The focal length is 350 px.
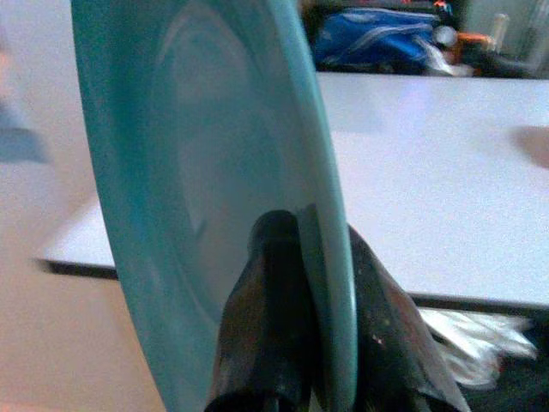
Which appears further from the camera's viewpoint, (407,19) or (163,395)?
(407,19)

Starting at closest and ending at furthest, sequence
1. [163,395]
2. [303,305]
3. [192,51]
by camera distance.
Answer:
[303,305], [192,51], [163,395]

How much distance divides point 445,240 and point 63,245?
30.4 cm

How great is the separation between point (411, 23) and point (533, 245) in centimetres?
70.5

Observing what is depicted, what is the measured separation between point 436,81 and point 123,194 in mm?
789

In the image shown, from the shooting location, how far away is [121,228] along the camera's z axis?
0.190m

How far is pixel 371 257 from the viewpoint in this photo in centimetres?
7.1

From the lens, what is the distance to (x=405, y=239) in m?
0.290

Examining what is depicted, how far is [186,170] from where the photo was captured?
5.98 inches

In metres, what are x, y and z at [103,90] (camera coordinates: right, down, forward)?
(-0.082, -0.054, 0.167)

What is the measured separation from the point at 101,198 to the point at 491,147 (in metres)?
0.463

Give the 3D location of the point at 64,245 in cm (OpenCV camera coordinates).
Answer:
(-15.9, 3.3, 26.3)

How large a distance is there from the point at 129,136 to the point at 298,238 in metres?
0.136

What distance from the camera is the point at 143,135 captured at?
0.564 ft

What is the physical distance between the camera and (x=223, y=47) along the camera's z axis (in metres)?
0.098

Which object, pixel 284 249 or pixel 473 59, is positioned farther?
pixel 473 59

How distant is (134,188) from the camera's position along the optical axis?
0.185 meters

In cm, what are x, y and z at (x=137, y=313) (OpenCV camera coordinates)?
(-7.2, 5.9, 18.2)

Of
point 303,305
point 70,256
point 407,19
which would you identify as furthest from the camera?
point 407,19

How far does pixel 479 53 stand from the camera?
0.832m

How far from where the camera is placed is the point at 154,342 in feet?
0.586

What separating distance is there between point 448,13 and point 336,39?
358 mm

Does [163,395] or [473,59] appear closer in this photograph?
[163,395]
